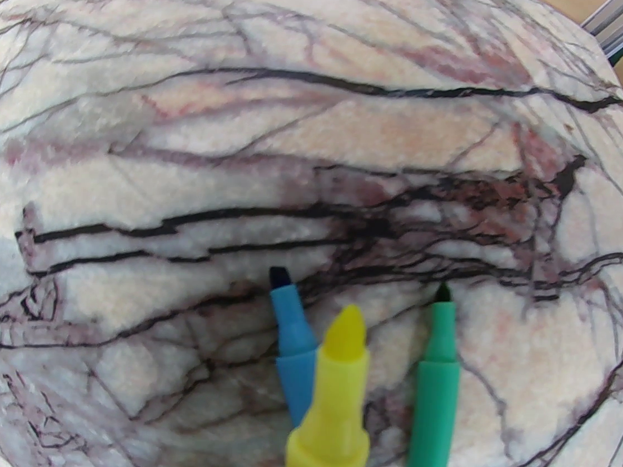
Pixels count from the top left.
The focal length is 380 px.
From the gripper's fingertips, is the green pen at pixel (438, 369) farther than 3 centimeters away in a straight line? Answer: yes
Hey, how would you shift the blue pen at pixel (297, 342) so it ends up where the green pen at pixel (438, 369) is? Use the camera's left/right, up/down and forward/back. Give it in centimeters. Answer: 4.5 centimeters right, 1.1 centimeters down, 0.2 centimeters forward
